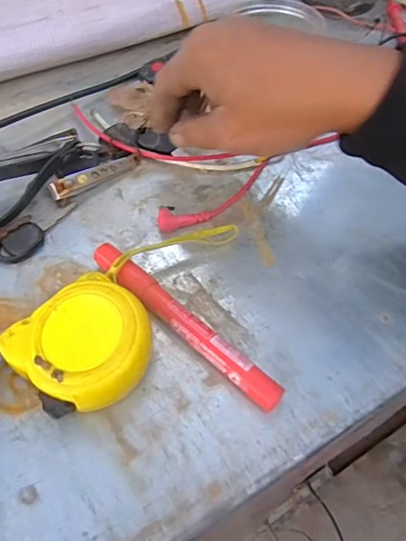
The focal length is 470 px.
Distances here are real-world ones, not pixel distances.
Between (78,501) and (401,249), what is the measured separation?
9.74 inches

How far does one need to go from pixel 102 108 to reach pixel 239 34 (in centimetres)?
17.9

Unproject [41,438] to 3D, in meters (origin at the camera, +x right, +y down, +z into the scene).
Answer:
(-0.085, 0.086, 0.261)

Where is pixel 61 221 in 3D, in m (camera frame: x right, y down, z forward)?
(-0.101, -0.037, 0.333)

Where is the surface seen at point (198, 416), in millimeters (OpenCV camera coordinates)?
(-3, 76, 268)

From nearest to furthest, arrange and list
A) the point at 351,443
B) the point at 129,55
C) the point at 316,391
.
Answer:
the point at 316,391 → the point at 129,55 → the point at 351,443

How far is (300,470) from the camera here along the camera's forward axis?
1324mm

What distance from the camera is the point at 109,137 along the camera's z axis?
1.177ft

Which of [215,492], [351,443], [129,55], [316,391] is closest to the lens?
[215,492]

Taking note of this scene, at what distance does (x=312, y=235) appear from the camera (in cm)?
33.0

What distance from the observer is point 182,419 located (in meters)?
0.267

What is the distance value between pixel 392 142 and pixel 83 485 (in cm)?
23.6

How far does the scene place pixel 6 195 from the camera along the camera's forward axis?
0.352m

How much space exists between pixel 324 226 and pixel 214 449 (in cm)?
16.6

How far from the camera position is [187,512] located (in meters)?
0.245

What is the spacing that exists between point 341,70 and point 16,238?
0.228m

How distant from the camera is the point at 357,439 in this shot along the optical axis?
53.99 inches

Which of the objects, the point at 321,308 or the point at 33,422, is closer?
the point at 33,422

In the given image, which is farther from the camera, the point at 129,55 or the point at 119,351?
the point at 129,55

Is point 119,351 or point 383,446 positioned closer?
point 119,351

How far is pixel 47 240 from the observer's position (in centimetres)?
32.5

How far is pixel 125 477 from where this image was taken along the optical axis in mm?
253

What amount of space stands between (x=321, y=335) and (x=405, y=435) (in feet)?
4.624
